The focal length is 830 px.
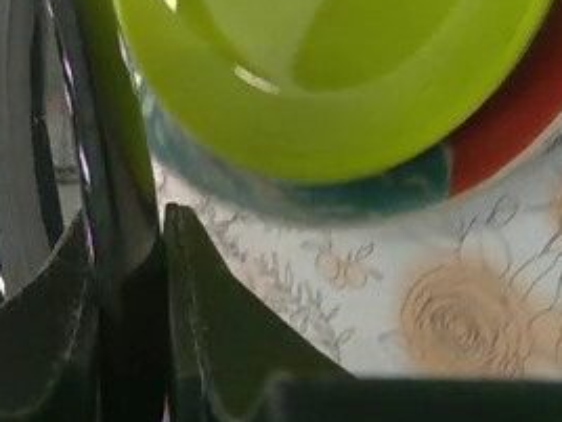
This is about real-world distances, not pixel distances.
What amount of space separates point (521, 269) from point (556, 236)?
15mm

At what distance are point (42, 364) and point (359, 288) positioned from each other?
21.0 centimetres

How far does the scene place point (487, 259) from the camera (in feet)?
0.838

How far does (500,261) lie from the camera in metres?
0.253

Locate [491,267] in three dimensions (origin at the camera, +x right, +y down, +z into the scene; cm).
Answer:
(6.0, 1.6, 25.5)

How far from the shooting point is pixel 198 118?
0.824 feet

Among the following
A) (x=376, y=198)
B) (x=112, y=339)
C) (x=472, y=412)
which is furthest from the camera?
(x=376, y=198)

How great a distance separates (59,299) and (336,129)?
0.455 ft

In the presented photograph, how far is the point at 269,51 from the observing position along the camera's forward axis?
0.804ft

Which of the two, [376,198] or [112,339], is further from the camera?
[376,198]

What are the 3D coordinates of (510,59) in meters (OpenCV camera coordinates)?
(0.048, -0.033, 0.183)

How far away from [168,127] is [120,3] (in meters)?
0.048

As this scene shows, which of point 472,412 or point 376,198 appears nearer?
point 472,412

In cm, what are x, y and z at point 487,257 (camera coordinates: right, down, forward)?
(5.9, 1.3, 25.5)

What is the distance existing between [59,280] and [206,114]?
0.152 meters

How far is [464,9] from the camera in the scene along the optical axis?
20.0 cm

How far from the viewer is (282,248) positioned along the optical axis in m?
0.297

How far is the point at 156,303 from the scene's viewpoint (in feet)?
0.347

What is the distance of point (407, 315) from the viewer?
0.898ft

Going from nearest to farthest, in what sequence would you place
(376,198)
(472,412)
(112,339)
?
(472,412), (112,339), (376,198)

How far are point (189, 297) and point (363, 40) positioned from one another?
5.51 inches

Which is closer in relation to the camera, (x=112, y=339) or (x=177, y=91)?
(x=112, y=339)

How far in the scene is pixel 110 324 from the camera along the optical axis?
9.5 centimetres
